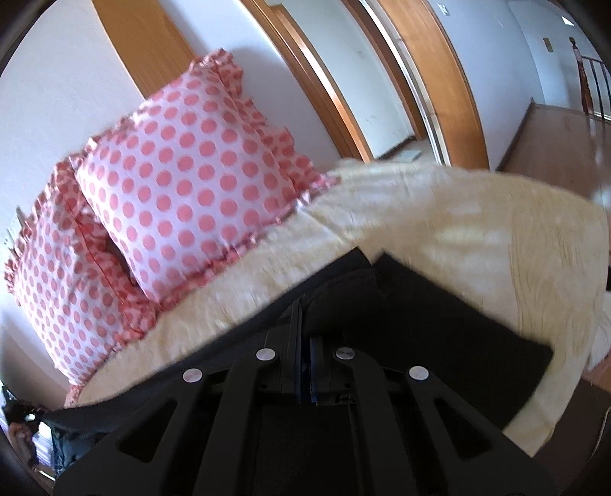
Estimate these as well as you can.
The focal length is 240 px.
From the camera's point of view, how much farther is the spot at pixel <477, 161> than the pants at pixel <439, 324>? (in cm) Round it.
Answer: 99 centimetres
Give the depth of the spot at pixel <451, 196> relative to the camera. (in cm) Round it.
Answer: 22 centimetres
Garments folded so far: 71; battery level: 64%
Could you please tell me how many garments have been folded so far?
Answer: 71 garments
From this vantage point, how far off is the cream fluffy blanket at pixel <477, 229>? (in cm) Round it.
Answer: 17 centimetres
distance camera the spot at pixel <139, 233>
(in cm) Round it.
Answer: 34 centimetres
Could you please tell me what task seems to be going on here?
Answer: Handling or folding a black garment
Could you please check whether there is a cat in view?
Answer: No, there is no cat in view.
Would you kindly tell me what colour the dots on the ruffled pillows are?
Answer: The dots on the pillows are pink.
